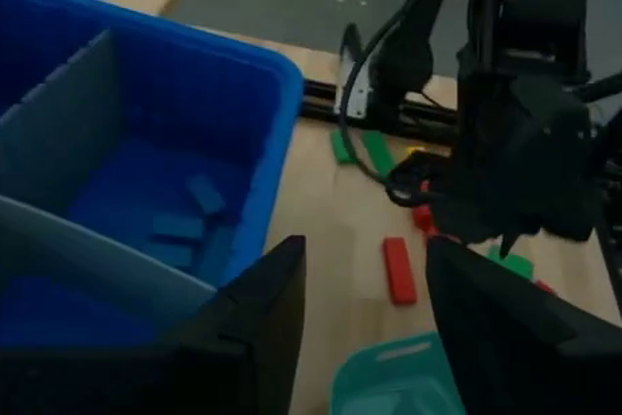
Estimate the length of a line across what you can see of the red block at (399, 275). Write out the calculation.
True size ~ 9.1 cm
Edges: (393, 238), (405, 304)
Size in pixels = sqrt((405 - 393)**2 + (304 - 238)**2) = 67 px
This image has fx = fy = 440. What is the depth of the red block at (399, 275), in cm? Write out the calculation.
Distance from the camera = focal length * true size / size in pixels = 440 * 9.1 / 67 = 59.8 cm
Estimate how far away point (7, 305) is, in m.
0.460
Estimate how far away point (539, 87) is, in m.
0.293
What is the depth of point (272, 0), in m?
2.505
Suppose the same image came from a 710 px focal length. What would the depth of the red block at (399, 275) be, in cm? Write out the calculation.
Distance from the camera = focal length * true size / size in pixels = 710 * 9.1 / 67 = 96.4 cm
